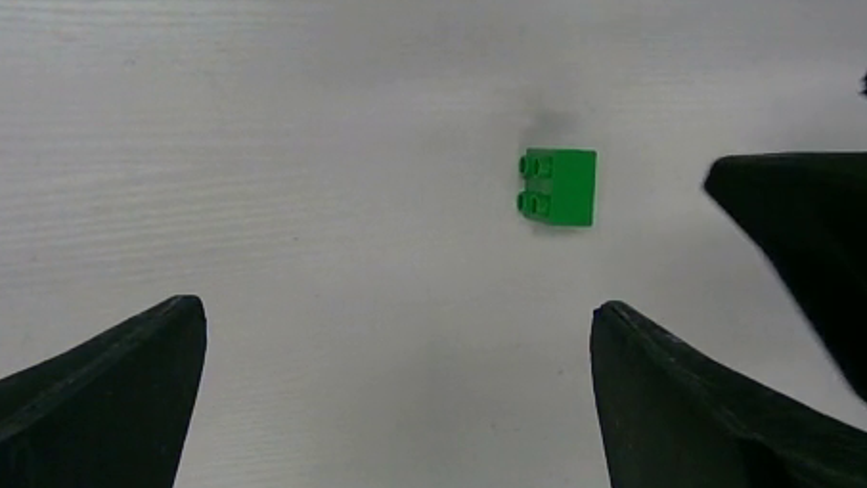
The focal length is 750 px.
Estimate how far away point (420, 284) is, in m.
0.327
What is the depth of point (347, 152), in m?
0.313
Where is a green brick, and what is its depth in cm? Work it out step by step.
Location: (561, 175)
Opposite edges: (554, 224), (558, 149)
Apparent size = √((558 - 554)² + (224 - 149)²) = 75 px
True size ≈ 3.0 cm
Depth = focal length × true size / apparent size = 750 × 3.0 / 75 = 30.0 cm
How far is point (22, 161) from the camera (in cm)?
28.7
